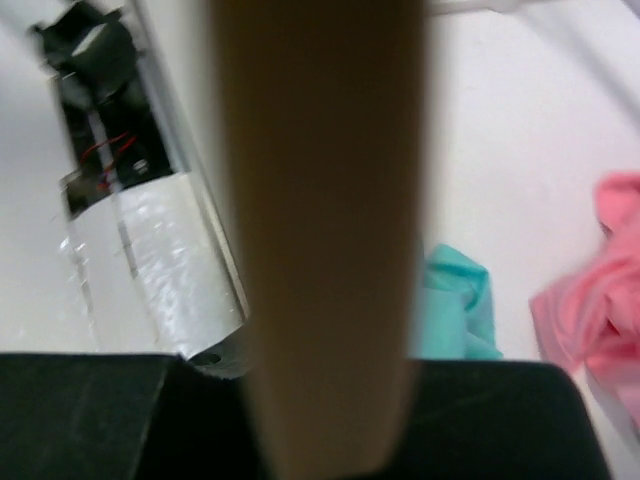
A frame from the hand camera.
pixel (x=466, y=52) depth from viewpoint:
565 millimetres
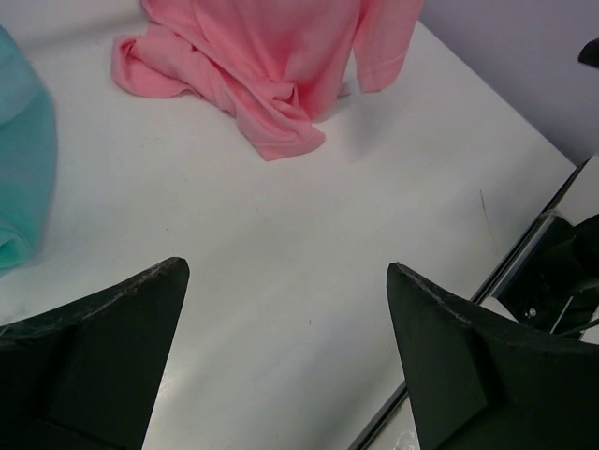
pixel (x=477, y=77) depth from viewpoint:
659 millimetres
